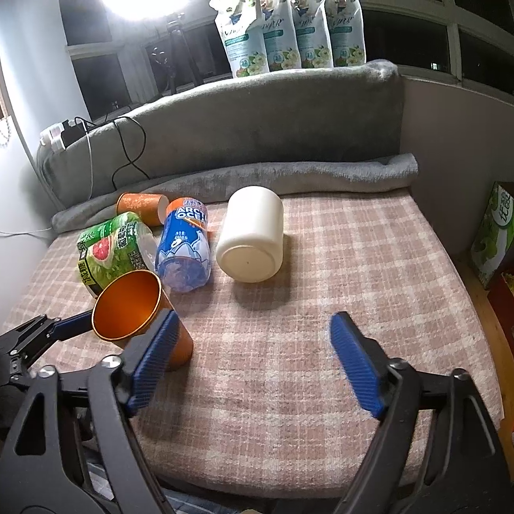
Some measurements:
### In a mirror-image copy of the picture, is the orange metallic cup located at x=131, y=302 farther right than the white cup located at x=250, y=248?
yes

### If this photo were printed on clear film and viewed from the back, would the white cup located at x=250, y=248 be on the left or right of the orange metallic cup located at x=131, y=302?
left

